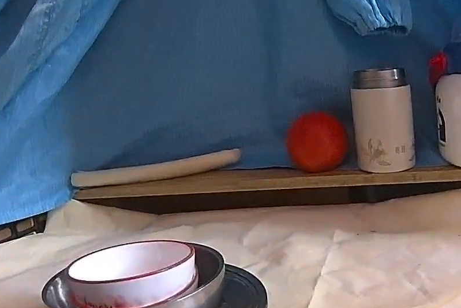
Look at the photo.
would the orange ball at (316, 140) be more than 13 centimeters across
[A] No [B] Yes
A
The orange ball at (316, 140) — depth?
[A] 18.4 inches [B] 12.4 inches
A
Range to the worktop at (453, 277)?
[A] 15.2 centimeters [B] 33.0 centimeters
B
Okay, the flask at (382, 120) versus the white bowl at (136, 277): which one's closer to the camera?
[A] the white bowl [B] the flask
A
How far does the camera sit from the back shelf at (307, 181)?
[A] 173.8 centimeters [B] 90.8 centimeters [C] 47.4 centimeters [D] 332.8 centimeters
C
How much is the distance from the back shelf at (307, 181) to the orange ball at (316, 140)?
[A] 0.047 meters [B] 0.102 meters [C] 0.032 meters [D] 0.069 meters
A
